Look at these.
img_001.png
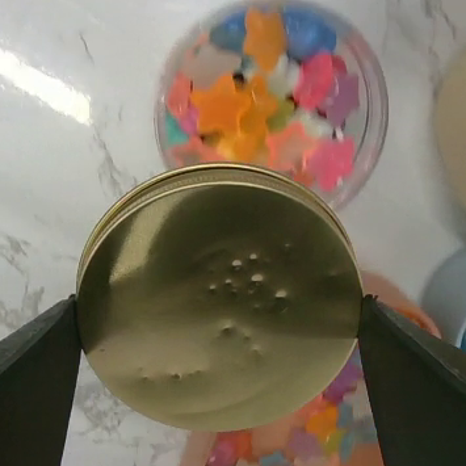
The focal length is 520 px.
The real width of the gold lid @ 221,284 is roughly 0.079 m.
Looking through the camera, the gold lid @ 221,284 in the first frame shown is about 0.140 m away.
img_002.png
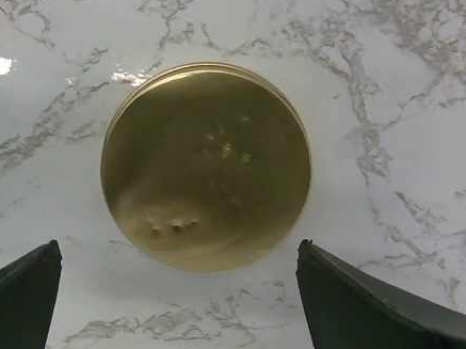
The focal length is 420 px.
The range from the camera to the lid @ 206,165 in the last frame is 0.161 m.
